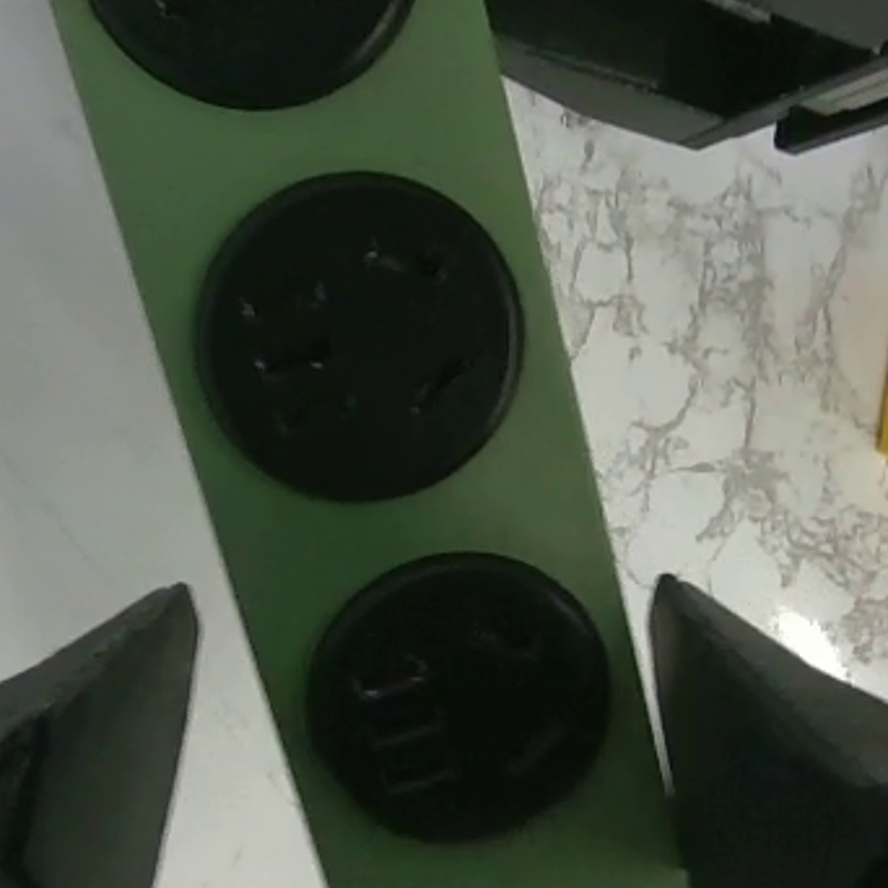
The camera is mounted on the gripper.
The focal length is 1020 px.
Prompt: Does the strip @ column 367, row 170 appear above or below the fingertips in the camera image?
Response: above

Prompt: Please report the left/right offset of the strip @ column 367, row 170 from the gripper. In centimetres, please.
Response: 0.5 cm left

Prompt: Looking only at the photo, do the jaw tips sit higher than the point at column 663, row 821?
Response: yes

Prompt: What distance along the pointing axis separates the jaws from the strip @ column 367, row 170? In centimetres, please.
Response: 1.6 cm

